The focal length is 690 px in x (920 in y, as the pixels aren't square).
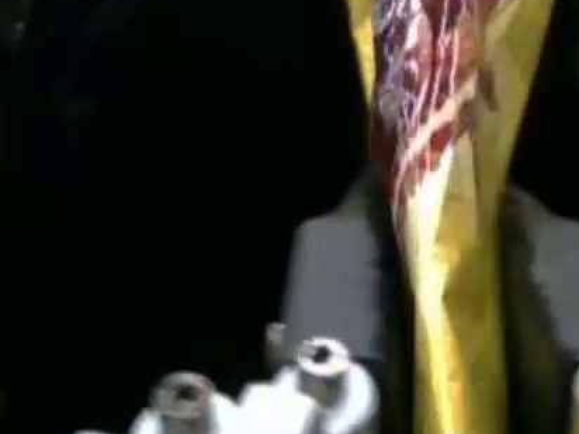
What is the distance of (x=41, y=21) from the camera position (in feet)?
0.601

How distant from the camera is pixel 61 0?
18.5 cm

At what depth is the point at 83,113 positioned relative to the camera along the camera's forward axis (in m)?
0.196

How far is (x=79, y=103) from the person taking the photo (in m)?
0.194

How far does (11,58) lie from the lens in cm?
18.2
